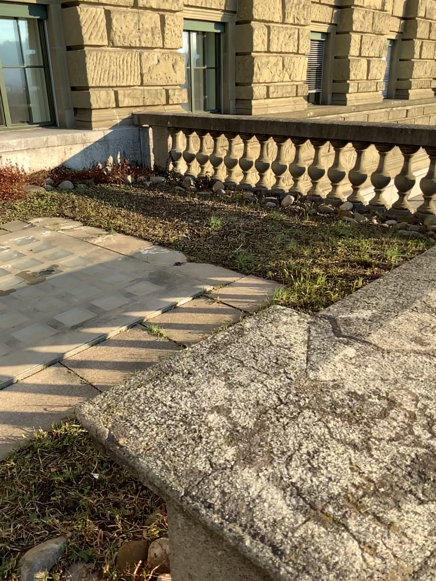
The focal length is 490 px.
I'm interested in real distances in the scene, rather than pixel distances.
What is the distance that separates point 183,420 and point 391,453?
0.28 metres

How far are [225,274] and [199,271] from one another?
0.17 meters

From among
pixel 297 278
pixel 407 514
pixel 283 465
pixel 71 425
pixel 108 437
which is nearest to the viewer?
pixel 407 514

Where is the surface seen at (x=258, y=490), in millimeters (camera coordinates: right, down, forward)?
(49, 243, 603)

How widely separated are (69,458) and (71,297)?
1306 millimetres

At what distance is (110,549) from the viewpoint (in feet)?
4.78

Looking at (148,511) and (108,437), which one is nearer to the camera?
(108,437)

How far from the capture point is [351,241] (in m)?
3.63

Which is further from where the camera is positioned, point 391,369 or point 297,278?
point 297,278

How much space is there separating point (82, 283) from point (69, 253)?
64 cm

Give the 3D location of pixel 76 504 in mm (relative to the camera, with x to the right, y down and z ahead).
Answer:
(-454, 686, 1588)

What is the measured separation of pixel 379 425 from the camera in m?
0.69

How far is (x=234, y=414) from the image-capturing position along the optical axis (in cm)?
72

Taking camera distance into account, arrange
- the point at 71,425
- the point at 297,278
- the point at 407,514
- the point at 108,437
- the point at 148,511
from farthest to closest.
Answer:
the point at 297,278 > the point at 71,425 > the point at 148,511 > the point at 108,437 > the point at 407,514

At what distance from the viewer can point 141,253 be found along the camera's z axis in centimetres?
358

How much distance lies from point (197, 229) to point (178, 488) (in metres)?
3.49

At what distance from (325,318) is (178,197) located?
4.13 meters

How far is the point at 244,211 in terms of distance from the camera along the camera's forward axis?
14.7 feet

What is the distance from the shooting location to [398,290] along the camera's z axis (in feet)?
3.63

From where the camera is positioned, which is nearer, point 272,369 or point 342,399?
point 342,399

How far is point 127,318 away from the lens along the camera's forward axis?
8.76 ft

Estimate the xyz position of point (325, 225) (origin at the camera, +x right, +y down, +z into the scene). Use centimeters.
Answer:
(88, -54, 405)

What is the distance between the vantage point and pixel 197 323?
2.60 m
